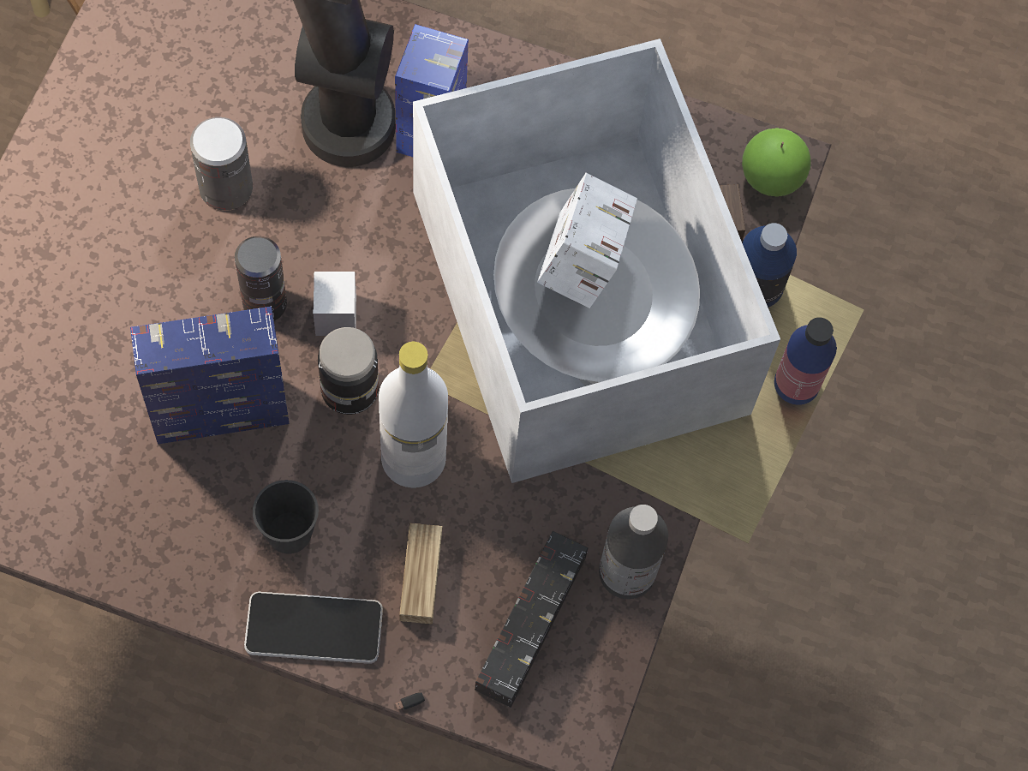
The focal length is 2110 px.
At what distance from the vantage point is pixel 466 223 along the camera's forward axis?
259.2 centimetres

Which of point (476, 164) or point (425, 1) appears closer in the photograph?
point (476, 164)

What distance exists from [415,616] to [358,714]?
88.1 cm

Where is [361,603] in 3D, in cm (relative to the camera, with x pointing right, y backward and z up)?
(-17.4, -239.4, -24.8)

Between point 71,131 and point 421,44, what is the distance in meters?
0.472

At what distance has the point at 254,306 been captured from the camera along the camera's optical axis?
2.487 meters

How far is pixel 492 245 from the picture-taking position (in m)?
2.582

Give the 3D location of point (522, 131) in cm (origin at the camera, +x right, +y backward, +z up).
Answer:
(1.0, -253.4, 30.5)

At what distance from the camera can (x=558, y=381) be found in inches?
99.02

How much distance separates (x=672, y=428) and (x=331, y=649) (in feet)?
1.554

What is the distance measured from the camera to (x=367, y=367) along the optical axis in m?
2.394

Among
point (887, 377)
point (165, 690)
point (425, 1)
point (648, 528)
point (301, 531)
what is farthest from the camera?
point (425, 1)

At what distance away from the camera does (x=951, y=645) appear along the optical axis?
10.806 feet

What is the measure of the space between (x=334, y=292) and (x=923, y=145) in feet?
4.957

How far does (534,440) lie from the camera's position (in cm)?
235.7

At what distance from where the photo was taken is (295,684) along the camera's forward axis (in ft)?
10.581

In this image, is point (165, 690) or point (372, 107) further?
point (165, 690)
